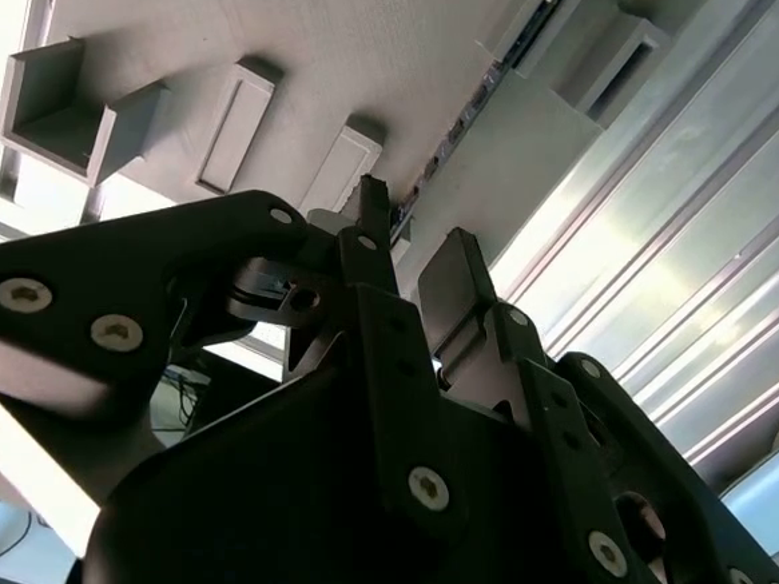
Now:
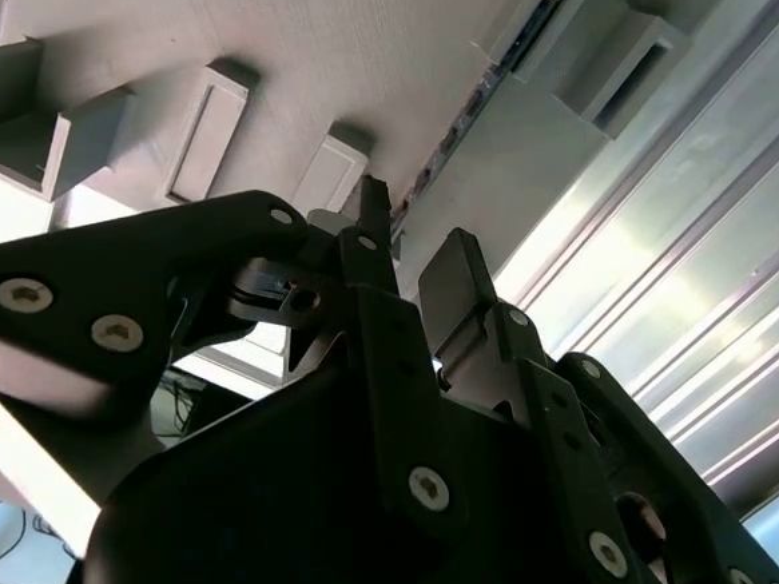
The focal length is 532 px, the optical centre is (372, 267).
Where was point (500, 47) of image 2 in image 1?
[503, 46]
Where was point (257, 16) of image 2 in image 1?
[282, 18]
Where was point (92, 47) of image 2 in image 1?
[130, 45]
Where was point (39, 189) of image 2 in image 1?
[85, 174]
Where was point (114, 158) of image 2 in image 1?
[147, 148]
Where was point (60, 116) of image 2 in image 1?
[107, 108]
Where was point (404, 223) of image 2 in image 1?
[413, 208]
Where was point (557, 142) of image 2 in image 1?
[555, 133]
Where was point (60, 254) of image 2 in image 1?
on the gripper
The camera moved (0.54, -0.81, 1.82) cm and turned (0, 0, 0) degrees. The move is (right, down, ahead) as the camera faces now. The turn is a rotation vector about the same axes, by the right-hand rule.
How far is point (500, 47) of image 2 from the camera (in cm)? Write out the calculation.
Same point in image 1: (503, 46)
Lens distortion: small
Corrected for the turn = (503, 46) rotated by (0, 0, 0) degrees = (503, 46)
Disparity in x = 503 - 500 = 3 px, too small to triangulate
Estimated depth ≈ 16.0 cm
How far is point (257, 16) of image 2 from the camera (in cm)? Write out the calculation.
Same point in image 1: (282, 18)
Lens distortion: small
Corrected for the turn = (282, 18) rotated by (0, 0, 0) degrees = (282, 18)
Disparity in x = 282 - 257 = 25 px
Pixels from centre = 282 - 372 = -90 px
Depth = (focal length × move right - pixels from centre × move ahead) / disparity = (532 × 0.54 - (-90) × 1.82) / 25 = (287.28 - (-163.8)) / 25 = 451.08 / 25 = 18.0 cm
